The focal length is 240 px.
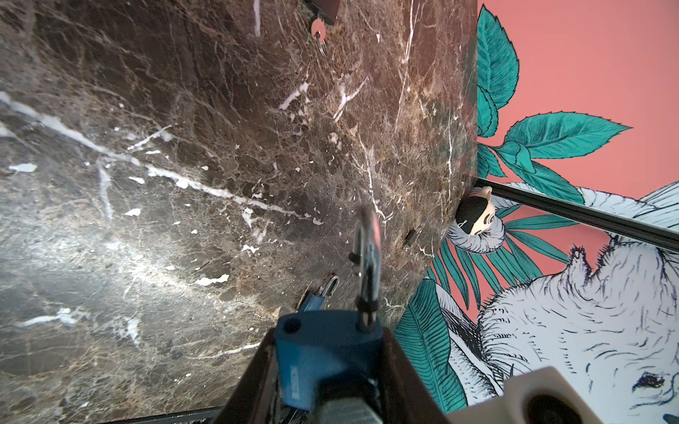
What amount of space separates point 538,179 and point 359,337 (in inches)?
34.56

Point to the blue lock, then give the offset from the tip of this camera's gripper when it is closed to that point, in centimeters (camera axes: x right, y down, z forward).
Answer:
[323,352], offset (-0.2, -0.5, -1.6)

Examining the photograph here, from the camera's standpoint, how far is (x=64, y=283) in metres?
0.159

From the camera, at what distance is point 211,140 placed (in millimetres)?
193

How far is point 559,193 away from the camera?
2.288ft

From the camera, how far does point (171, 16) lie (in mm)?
152

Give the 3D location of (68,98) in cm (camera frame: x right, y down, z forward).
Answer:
(-14.9, -5.6, 13.4)

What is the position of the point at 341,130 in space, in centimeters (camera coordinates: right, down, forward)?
(1.1, -8.5, 29.1)

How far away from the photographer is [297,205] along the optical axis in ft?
0.919

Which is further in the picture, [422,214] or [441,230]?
[441,230]

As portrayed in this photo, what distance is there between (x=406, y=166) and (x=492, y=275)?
536mm

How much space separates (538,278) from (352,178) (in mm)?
693

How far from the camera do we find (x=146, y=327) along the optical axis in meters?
0.205

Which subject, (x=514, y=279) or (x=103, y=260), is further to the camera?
(x=514, y=279)

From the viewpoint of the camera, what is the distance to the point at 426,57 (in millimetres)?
362

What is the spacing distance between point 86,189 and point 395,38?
338mm

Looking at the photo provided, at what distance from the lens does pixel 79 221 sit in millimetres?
154

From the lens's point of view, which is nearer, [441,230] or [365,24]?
[365,24]
